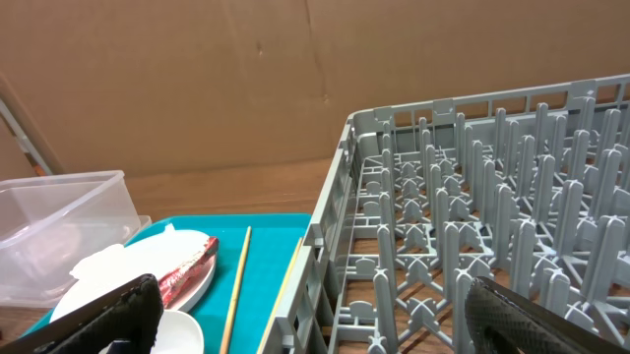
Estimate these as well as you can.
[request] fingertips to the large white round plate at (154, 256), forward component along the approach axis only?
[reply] 27.6 centimetres.
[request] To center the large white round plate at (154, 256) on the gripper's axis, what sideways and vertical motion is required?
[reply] 21.8 centimetres left and 20.9 centimetres down.
